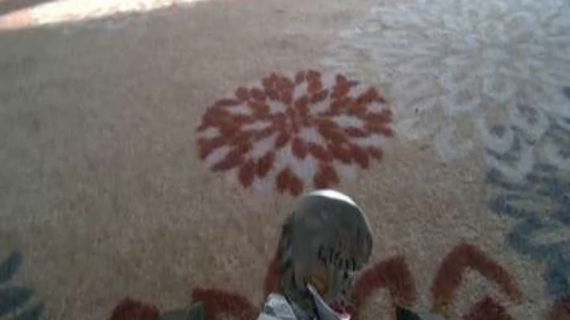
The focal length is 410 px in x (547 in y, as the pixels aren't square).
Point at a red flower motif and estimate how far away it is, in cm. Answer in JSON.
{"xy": [290, 134], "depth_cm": 41.3}
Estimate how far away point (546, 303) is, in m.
0.245
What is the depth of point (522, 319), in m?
0.238
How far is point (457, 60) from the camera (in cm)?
49.0
